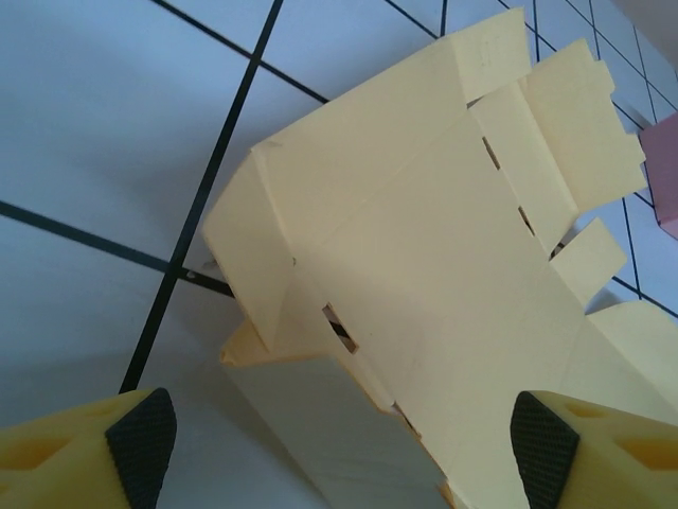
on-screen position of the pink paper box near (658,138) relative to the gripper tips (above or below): above
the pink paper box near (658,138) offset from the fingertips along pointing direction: 32.1 cm
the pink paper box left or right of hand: right
